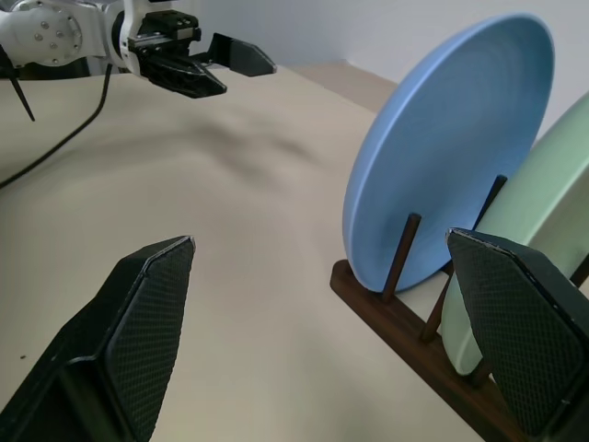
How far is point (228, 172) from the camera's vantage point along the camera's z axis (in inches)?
16.31

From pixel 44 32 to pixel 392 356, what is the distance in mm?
413

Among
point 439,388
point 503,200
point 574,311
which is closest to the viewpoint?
point 574,311

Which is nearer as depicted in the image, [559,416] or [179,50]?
[559,416]

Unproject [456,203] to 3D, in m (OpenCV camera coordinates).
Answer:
(0.122, -0.014, 0.266)

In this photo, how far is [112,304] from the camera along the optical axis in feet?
0.210

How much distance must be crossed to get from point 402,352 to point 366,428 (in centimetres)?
5.8

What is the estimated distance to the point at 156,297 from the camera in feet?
0.244

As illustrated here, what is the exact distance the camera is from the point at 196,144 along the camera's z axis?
463 mm

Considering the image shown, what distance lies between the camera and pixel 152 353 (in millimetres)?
71

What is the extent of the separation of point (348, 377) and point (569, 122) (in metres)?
0.178

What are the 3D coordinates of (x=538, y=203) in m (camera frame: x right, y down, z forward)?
(0.088, -0.007, 0.126)

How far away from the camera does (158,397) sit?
0.242ft

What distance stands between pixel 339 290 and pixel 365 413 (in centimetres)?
9.0

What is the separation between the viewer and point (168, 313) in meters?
0.081

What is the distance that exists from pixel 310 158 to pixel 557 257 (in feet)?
1.048

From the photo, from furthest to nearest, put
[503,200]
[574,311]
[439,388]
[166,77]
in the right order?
[166,77] → [439,388] → [503,200] → [574,311]

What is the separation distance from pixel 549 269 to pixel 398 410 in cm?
17.5

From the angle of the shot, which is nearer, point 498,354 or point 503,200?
point 498,354

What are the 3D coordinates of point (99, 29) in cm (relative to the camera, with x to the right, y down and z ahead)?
(-18.4, -18.8, 34.9)

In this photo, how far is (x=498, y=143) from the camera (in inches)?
9.78

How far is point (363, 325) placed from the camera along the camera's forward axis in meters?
0.261

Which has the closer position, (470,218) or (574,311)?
(574,311)
